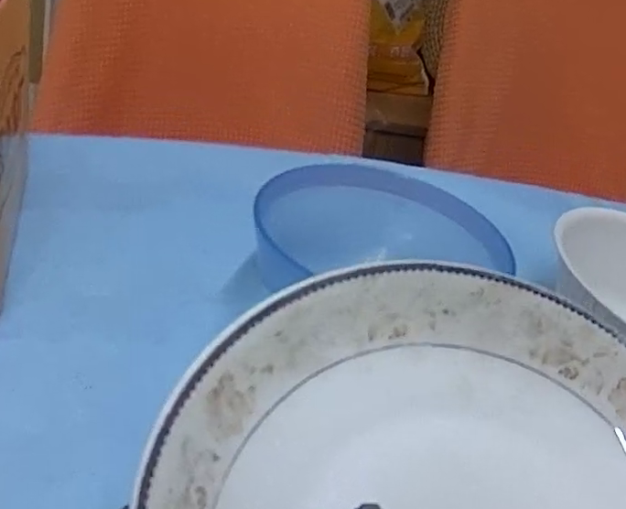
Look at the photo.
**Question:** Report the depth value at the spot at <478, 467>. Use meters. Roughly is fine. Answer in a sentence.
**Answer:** Relative to the camera, the spot at <478, 467> sits at a depth of 0.18 meters.

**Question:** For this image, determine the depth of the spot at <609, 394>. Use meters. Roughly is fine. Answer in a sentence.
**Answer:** The estimated depth of the spot at <609, 394> from the camera is 0.19 meters.

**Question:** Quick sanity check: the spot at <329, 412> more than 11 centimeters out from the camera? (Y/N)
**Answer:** Y

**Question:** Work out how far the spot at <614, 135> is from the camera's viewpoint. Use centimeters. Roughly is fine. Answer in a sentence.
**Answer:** From the lens, the spot at <614, 135> is about 90 centimeters away.

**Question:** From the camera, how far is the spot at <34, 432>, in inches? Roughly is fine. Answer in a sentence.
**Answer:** Along the camera's viewing axis, the spot at <34, 432> is 8 inches out.

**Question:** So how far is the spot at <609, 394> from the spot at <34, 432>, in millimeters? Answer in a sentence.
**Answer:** Measured in 3D, the distance from the spot at <609, 394> to the spot at <34, 432> is 179 millimeters.

